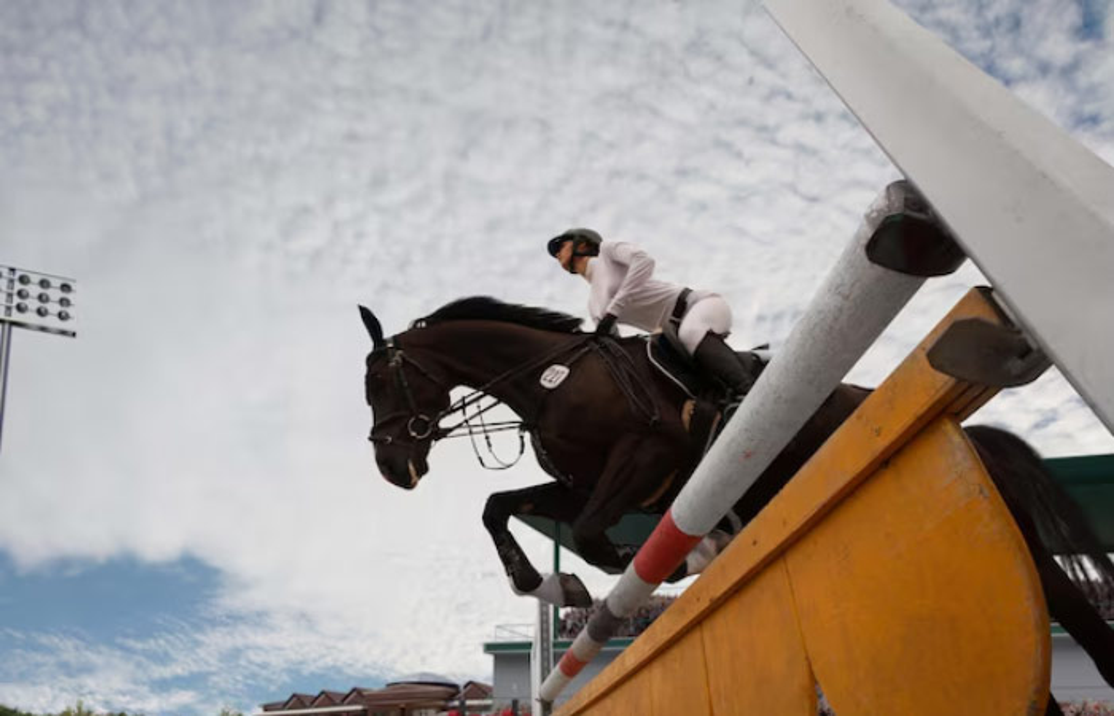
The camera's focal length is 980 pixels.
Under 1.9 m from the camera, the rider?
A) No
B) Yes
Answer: A
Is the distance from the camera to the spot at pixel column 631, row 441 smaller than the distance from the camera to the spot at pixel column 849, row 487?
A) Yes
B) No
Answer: B
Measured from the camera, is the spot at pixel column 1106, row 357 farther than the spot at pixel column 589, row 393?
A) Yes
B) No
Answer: B
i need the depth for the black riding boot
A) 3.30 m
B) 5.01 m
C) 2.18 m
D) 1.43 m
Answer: A
